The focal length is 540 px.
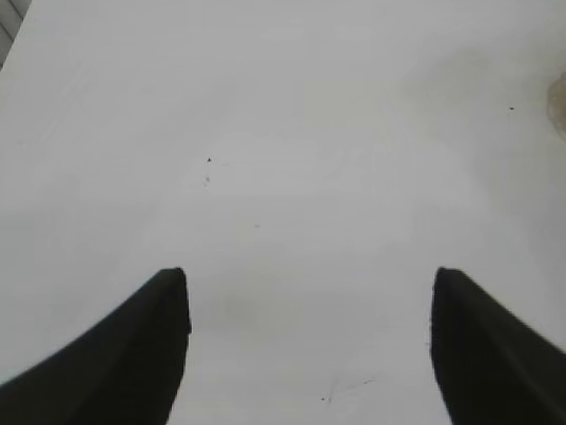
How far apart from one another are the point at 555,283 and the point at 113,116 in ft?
1.211

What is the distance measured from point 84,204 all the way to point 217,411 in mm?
189

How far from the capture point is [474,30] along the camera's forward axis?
1.653 feet

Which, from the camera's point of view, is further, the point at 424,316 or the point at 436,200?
the point at 436,200

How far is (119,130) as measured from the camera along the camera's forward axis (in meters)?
0.462

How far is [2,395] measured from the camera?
0.251ft

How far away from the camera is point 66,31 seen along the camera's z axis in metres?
0.533

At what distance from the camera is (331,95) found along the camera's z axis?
470 millimetres

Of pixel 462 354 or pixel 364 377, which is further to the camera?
pixel 364 377

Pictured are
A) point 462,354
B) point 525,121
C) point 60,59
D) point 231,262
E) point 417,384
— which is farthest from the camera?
point 60,59

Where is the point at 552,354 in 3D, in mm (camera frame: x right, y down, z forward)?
(43, 22, 86)

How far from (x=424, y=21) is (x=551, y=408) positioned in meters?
0.501

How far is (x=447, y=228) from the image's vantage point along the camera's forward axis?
1.287 ft

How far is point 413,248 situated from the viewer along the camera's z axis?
0.386m

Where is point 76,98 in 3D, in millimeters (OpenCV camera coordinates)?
(-180, -100, 484)

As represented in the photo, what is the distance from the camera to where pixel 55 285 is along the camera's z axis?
390 mm

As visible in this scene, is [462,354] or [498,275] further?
[498,275]

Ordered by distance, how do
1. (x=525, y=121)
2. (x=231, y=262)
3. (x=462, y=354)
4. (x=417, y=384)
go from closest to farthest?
(x=462, y=354) < (x=417, y=384) < (x=231, y=262) < (x=525, y=121)

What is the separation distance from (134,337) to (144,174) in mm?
357

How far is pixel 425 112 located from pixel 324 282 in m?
0.178

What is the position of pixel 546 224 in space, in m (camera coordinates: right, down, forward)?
(0.191, 0.008, 0.389)

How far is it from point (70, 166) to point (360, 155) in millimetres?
232

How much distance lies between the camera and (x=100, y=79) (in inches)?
19.48
